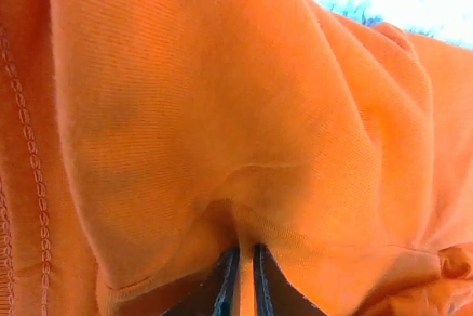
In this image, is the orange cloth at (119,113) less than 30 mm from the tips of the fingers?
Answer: No.
